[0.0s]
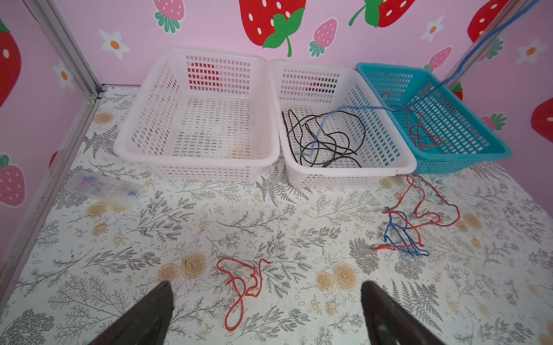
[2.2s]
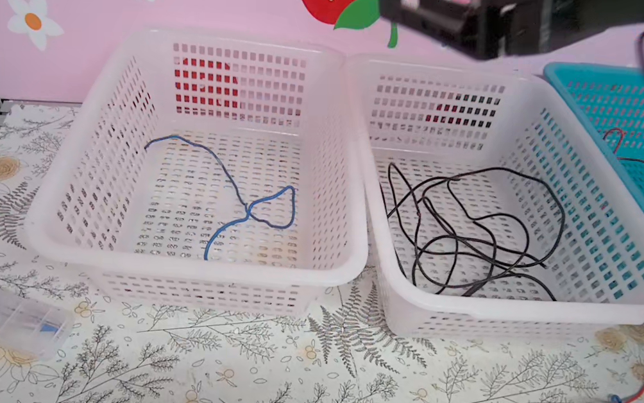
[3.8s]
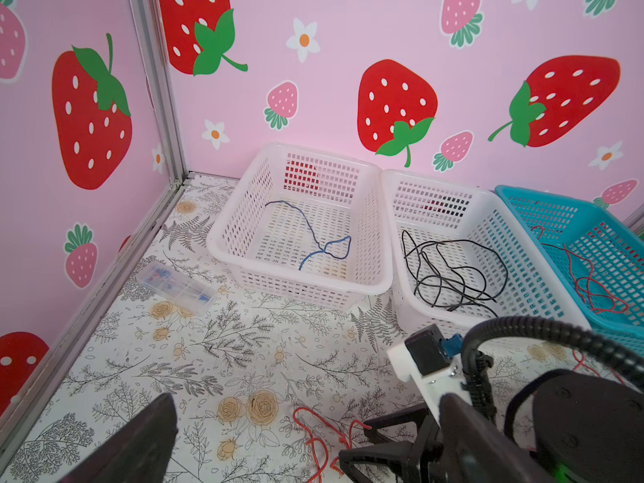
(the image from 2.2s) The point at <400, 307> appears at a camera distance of 0.351 meters.
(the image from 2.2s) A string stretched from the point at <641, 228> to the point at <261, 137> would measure 0.426 meters.
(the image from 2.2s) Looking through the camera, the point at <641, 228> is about 0.415 meters away.
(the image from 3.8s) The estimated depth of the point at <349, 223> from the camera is 0.610 meters.
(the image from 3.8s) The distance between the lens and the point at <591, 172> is 0.689 meters.
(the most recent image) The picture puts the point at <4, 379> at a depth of 0.298 meters.
